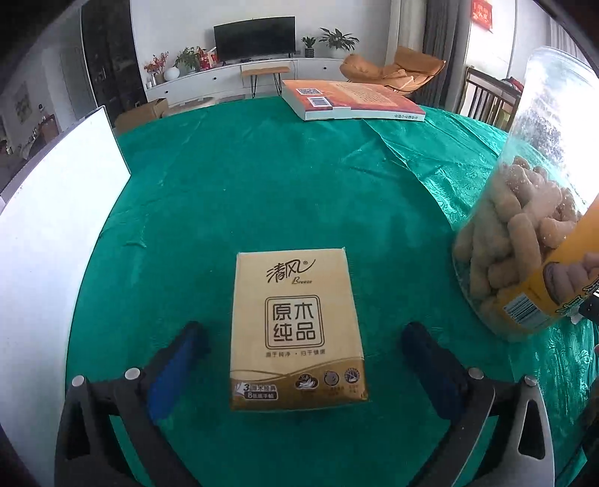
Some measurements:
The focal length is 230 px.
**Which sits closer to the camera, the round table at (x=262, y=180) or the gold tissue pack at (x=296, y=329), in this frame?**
gold tissue pack

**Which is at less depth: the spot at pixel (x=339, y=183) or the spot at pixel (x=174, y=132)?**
spot at pixel (x=339, y=183)

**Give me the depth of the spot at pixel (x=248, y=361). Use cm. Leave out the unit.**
8.2

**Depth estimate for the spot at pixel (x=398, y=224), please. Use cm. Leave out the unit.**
15.7

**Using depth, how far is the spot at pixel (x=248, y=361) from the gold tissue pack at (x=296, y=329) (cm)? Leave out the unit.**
2.3

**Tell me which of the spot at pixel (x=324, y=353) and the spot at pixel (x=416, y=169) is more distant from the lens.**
spot at pixel (x=416, y=169)

